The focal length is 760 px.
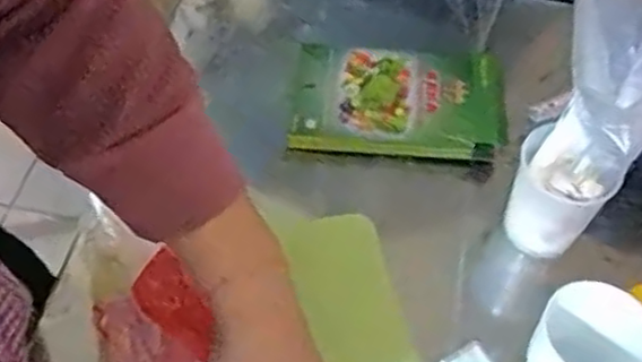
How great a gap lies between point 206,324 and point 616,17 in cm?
37.6

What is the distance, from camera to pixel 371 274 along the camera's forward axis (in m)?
0.63

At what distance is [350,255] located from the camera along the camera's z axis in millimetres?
634

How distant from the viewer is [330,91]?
2.359ft

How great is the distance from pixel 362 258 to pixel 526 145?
161 millimetres

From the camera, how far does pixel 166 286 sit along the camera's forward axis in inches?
21.31

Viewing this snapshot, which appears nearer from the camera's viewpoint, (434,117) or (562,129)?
(562,129)

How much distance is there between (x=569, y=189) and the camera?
0.58 m

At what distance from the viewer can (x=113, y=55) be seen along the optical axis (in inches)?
14.12

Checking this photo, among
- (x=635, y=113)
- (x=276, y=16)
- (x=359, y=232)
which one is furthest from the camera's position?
(x=276, y=16)

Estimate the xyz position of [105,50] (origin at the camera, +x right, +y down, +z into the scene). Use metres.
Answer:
(-0.100, -0.061, 0.357)

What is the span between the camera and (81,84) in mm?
358

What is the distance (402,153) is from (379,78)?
7.7 centimetres

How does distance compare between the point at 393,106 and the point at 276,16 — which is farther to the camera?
the point at 276,16

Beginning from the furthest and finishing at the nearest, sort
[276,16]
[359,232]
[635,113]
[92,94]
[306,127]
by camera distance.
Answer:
[276,16], [306,127], [359,232], [635,113], [92,94]

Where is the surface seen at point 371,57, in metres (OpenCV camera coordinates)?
(0.049, -0.120, 0.738)

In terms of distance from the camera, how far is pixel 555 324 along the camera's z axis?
21.96 inches

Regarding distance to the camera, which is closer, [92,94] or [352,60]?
[92,94]

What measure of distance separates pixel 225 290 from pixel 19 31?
0.16 metres

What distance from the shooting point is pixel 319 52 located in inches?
28.98

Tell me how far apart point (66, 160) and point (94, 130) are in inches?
1.07

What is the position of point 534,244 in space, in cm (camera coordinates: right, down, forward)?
(18.0, 5.4, 63.9)
